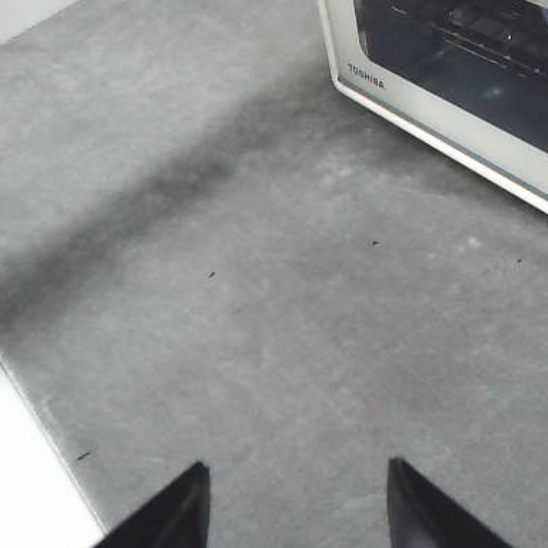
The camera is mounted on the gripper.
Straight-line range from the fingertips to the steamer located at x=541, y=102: three hundred seventeen millimetres.
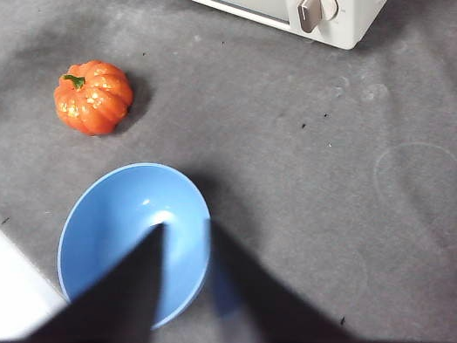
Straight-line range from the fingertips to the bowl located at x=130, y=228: two hundred sixty-five millimetres.
